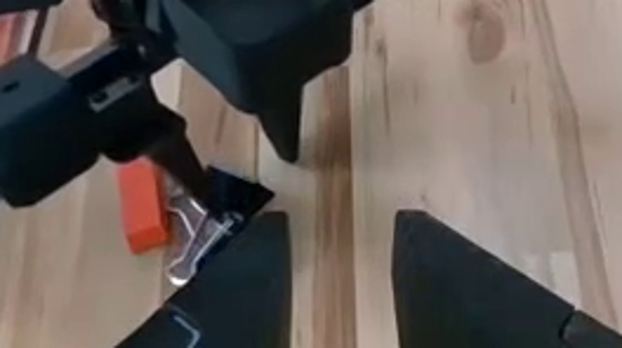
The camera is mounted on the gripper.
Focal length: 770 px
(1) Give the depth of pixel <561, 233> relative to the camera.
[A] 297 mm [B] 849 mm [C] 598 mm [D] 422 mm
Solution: A
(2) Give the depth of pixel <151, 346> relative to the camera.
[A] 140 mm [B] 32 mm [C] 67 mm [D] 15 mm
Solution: C
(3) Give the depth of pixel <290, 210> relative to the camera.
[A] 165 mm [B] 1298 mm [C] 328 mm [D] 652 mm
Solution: C
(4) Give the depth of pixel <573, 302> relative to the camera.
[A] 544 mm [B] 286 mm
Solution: B
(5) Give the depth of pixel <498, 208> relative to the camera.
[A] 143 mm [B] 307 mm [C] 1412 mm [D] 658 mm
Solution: B
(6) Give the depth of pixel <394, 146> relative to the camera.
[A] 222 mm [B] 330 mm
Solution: B
